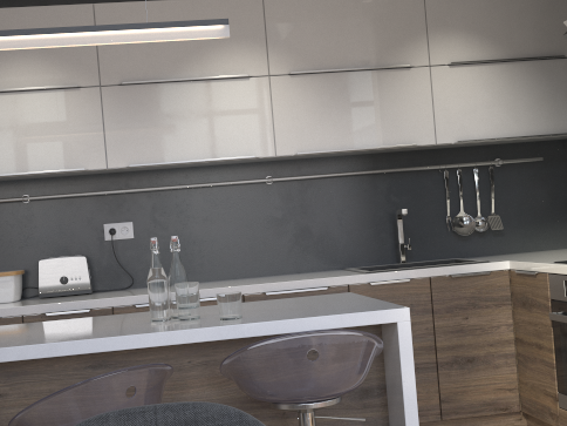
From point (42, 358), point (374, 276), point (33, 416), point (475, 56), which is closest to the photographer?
point (33, 416)

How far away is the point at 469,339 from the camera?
4978 mm

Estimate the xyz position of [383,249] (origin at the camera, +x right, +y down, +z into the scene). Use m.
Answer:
(0.53, 0.19, 5.53)

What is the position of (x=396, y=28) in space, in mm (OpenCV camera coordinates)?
(569, -924, 5241)

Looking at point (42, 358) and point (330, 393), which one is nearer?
point (330, 393)

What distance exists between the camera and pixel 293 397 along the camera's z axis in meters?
2.83

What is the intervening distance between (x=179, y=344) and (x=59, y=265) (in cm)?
209

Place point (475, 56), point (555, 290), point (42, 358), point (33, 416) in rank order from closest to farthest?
point (33, 416), point (42, 358), point (555, 290), point (475, 56)

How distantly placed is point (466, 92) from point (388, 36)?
0.49 meters

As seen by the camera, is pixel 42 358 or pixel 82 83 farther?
pixel 82 83

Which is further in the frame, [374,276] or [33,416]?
[374,276]

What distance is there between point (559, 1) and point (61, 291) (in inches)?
115

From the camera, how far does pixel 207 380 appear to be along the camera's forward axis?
3.18 m

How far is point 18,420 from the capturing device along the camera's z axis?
2.76 m

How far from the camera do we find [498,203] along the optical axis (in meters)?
5.64

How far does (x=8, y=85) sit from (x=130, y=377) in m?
2.59

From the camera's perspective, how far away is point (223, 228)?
17.7 feet

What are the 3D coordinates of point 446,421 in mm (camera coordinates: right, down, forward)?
(789, 1007, 4995)

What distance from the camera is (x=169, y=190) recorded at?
17.6 feet

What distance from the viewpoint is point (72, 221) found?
529 cm

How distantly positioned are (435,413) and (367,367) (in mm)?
2142

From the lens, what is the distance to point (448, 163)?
5600mm

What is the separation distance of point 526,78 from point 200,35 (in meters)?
2.47
